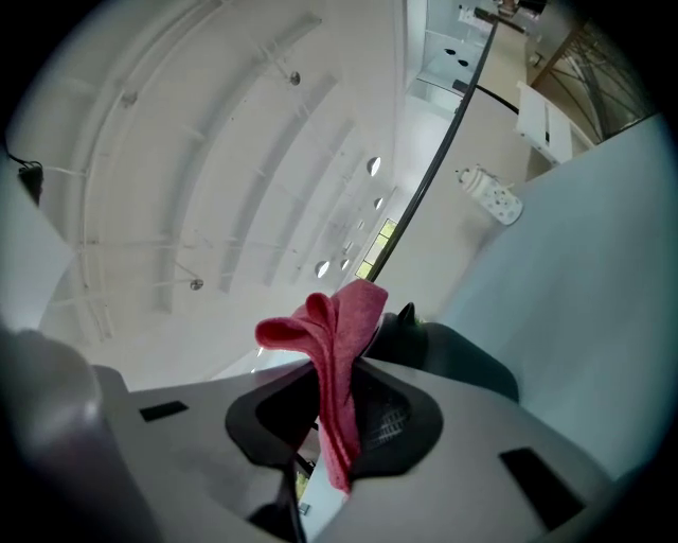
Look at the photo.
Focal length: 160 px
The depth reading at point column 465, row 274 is 41.3 cm.
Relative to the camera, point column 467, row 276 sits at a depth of 39.8 cm.
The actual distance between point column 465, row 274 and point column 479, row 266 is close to 5.5 cm.
